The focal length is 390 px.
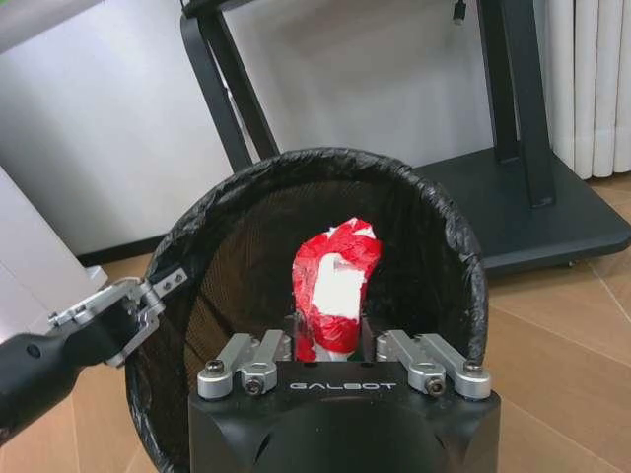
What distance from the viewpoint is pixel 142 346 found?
0.908ft

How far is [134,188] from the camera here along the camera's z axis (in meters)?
1.202

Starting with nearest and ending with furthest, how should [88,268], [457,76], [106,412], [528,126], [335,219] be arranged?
[335,219], [528,126], [106,412], [457,76], [88,268]

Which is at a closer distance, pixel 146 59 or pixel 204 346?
pixel 204 346

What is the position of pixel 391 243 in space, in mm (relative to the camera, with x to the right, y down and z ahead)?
(62, 4, 295)

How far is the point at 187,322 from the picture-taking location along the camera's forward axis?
1.072ft

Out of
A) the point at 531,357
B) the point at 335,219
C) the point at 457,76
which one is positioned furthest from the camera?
the point at 457,76

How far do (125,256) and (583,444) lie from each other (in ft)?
4.427

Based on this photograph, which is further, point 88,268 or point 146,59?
point 88,268

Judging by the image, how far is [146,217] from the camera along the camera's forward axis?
1.260 metres

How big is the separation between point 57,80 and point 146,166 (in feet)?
1.013

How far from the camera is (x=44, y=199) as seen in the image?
127.8 centimetres

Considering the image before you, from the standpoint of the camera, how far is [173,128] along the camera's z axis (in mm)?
1063

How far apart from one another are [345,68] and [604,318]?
71.7cm

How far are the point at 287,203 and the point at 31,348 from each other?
7.74 inches

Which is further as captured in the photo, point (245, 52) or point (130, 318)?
point (245, 52)

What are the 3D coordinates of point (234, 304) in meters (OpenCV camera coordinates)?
(-0.070, 0.060, 0.351)

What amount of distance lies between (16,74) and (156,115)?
395 mm

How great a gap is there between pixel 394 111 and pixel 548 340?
0.616 metres

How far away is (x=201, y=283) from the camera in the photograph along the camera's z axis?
327 mm

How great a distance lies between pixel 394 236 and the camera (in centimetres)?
28.8

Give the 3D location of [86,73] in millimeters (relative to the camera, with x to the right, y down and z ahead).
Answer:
(-593, -438, 1010)

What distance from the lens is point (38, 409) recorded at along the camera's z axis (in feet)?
0.705
